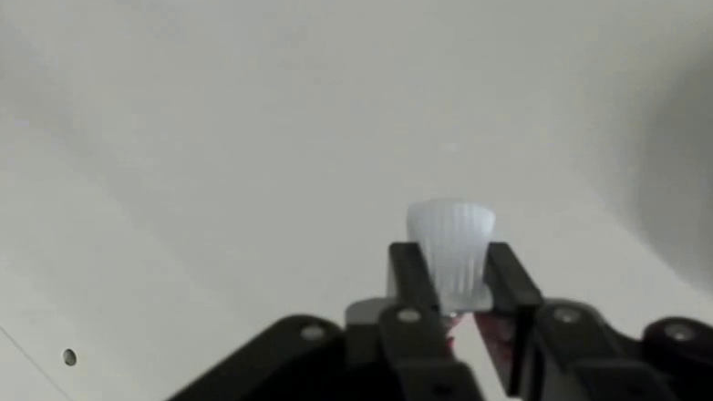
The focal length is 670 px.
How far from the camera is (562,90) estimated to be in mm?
388

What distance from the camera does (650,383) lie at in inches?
3.94

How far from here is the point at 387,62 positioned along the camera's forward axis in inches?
16.34

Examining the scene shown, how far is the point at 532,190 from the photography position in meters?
0.399

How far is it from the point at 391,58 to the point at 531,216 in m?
0.127

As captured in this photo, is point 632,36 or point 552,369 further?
point 632,36

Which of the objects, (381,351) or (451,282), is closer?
(381,351)

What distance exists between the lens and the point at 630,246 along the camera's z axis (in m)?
0.388

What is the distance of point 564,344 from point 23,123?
49.1 centimetres

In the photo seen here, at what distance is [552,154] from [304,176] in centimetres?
15.5

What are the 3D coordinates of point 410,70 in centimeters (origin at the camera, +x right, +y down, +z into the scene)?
(3.2, -7.9, 41.2)

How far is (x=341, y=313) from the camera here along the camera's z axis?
44.6cm

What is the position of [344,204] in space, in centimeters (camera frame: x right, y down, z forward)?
(-0.8, 0.3, 43.6)

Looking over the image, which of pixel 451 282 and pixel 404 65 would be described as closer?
pixel 451 282

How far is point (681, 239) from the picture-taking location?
1.246 ft

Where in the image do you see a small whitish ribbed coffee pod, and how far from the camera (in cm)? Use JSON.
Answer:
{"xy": [452, 238], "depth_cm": 16.4}

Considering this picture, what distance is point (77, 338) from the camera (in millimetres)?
517

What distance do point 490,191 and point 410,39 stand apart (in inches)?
4.07
